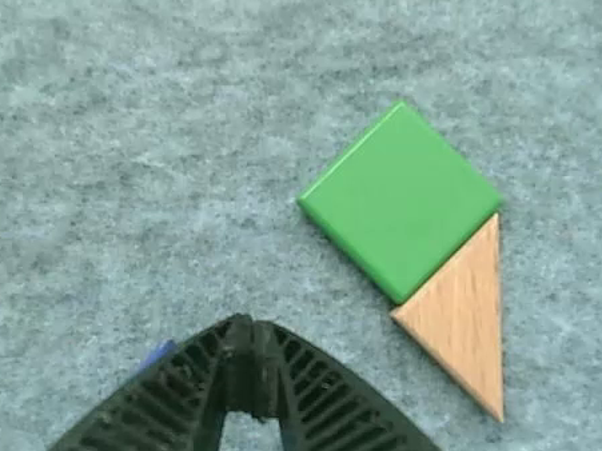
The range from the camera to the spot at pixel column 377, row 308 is 14.7 cm.
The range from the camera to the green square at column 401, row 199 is 14.1 cm.
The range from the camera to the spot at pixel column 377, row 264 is 13.9 cm.
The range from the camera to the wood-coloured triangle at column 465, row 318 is 13.8 cm.
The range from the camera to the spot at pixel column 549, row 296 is 14.7 cm.
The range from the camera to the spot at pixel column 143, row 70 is 15.1 cm.
